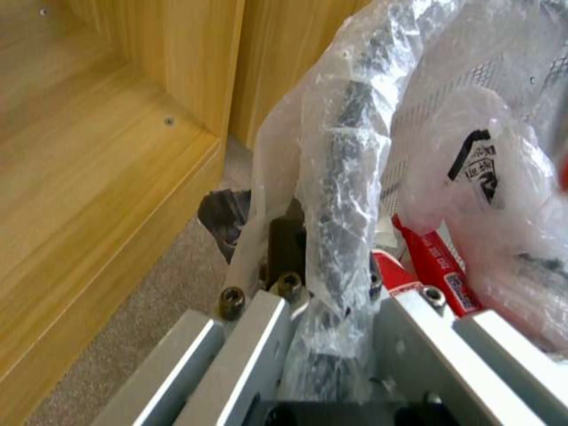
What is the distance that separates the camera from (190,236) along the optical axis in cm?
45.3

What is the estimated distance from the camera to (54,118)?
382 millimetres

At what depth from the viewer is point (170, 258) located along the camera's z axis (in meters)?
0.428

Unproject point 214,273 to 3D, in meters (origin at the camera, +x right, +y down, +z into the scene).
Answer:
(-0.104, 0.067, 0.442)

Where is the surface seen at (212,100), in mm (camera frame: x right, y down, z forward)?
(-107, -130, 436)

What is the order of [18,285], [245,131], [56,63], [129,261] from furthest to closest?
[245,131] → [56,63] → [129,261] → [18,285]

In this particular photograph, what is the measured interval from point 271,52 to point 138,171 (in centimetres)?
24.2

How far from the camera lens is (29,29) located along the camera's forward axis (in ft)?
1.435

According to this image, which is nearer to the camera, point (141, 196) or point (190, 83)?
point (141, 196)

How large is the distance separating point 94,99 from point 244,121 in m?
0.238

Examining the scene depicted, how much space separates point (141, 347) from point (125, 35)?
0.358m

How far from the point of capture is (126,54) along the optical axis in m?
0.470

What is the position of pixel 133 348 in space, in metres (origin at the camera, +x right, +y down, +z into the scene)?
(-0.190, 0.128, 0.364)

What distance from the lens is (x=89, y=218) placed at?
13.28 inches

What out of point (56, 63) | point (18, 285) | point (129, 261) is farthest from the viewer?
point (56, 63)

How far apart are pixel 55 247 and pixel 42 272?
0.024 m

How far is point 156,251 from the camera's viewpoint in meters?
0.407

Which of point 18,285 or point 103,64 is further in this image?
point 103,64

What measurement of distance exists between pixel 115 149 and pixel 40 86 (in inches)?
5.00

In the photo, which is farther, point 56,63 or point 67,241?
point 56,63

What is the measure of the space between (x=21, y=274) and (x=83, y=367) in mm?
108

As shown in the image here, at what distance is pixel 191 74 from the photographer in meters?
0.432

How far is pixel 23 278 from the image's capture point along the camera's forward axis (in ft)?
0.945
